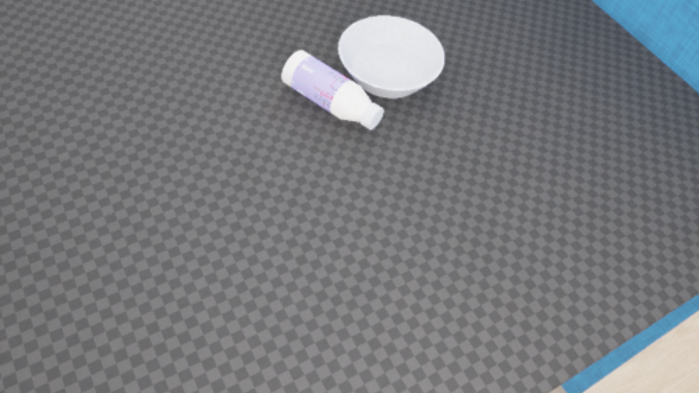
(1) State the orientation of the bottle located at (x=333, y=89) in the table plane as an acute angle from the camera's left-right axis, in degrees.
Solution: 37
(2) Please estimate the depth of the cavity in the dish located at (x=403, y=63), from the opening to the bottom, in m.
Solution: 0.03
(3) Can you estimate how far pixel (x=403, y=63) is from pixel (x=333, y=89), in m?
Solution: 0.14
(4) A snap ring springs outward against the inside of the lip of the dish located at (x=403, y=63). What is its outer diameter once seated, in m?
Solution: 0.13
